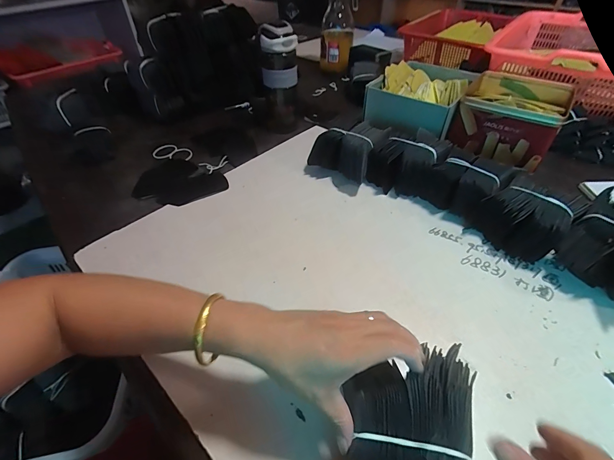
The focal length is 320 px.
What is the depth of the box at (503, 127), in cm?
68.2
